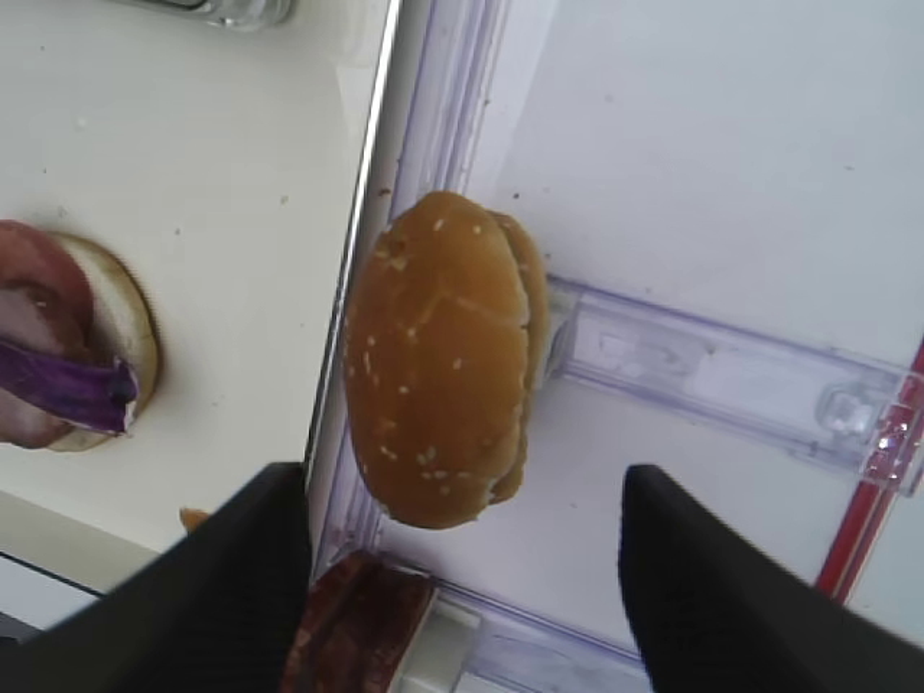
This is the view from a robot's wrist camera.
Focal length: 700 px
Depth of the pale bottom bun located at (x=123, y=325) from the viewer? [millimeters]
270
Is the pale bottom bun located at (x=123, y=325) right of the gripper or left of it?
left
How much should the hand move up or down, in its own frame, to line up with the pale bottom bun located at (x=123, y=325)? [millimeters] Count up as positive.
-25
